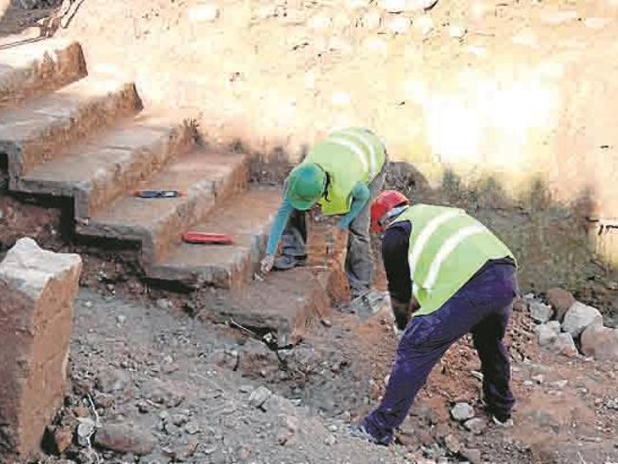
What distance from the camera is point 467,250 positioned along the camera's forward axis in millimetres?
4315

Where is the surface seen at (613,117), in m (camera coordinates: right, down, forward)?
(1.86, -0.70, 6.03)

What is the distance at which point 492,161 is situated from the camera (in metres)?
6.27

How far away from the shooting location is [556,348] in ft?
19.2

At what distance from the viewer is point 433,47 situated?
6.24 m

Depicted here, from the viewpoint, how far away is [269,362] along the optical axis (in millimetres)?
5193

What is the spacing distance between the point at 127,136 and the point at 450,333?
8.99ft

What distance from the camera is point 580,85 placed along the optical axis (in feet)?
19.8

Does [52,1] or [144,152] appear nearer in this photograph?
[144,152]

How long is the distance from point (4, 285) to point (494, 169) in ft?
11.9

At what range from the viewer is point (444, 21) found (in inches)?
244

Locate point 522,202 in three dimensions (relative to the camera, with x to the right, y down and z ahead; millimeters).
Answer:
(1355, -191, 6282)

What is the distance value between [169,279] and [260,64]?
1.81 m

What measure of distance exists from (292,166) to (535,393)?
227 centimetres

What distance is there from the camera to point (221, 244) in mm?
5724

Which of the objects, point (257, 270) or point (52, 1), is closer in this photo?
point (257, 270)

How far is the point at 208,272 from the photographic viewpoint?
540 centimetres

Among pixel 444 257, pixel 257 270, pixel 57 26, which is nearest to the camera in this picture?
pixel 444 257

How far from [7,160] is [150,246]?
932mm

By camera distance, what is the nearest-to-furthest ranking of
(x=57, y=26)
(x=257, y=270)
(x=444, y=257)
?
(x=444, y=257) < (x=257, y=270) < (x=57, y=26)

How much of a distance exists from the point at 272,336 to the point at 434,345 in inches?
48.1

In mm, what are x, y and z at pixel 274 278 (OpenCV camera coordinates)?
(-201, 275, 5771)
